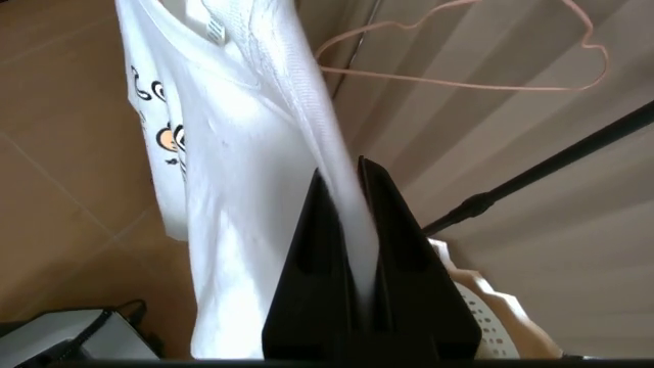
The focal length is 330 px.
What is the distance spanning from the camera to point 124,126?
128.9cm

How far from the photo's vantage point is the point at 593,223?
0.892 metres

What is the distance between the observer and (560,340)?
1.368 meters

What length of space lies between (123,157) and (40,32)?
2.341ft

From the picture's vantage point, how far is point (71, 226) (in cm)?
106.8

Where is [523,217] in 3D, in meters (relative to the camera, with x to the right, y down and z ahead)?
(0.625, 0.097, 1.035)

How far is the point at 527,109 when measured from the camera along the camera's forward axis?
0.797m

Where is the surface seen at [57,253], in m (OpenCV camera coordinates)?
(-0.857, 0.211, 1.026)

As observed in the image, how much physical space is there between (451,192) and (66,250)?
1.298m

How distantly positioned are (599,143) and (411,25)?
0.597 metres

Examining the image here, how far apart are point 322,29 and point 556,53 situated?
630 millimetres

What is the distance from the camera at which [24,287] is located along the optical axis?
0.965 meters

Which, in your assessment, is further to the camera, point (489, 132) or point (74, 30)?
point (74, 30)

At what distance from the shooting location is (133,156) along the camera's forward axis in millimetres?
1248

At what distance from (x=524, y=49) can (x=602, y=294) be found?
2.885 feet

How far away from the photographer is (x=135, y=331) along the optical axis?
827 mm

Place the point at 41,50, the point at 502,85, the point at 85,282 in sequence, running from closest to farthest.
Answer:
1. the point at 502,85
2. the point at 85,282
3. the point at 41,50

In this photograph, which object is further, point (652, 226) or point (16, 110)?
point (16, 110)

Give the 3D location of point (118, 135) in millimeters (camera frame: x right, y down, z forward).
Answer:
(-816, -200, 1265)

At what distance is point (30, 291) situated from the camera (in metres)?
0.966

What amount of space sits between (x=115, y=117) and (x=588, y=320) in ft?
6.451

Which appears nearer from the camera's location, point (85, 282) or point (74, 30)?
point (85, 282)

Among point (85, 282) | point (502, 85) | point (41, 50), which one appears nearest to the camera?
point (502, 85)
